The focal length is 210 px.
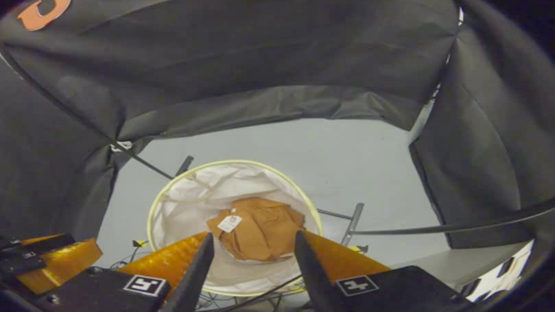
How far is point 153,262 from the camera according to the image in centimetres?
8.8

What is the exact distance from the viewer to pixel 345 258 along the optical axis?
104 mm

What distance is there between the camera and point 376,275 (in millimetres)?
74

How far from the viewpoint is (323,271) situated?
0.091m

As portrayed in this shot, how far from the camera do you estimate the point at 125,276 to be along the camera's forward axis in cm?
5.8

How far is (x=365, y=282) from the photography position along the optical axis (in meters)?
0.069

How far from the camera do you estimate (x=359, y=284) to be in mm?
68

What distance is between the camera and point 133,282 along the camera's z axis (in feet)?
0.185

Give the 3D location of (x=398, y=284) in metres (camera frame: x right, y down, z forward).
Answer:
(0.059, 0.063, 0.061)

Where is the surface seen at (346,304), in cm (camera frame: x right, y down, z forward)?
(3.0, 6.3, 5.6)

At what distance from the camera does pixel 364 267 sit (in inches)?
3.59
